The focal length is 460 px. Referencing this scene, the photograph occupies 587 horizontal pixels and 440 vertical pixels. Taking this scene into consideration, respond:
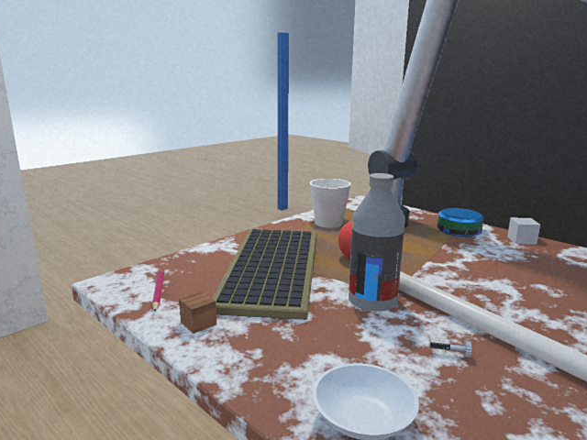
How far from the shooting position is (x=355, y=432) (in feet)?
1.232

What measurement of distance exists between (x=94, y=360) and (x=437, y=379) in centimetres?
142.8

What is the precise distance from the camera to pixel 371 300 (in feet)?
1.996

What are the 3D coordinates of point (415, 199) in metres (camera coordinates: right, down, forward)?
(0.336, -0.057, 1.272)

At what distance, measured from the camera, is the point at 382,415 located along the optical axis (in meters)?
0.424

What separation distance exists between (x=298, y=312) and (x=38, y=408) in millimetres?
1181

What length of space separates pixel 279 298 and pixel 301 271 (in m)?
0.090

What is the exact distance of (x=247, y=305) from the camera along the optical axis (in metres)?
0.595

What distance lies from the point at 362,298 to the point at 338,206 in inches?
12.95

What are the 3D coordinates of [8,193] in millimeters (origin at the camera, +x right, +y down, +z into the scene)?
(-1011, -92, 1621)

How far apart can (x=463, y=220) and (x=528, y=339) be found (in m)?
0.390

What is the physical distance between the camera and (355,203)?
3.632 ft

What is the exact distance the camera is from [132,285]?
0.679m

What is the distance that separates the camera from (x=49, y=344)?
66.12 inches

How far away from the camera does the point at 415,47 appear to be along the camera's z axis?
2.576ft

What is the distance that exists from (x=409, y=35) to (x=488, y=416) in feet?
3.286

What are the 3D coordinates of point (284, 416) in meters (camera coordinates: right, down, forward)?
(-0.008, 0.183, 0.427)

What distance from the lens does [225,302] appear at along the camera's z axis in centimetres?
60.1
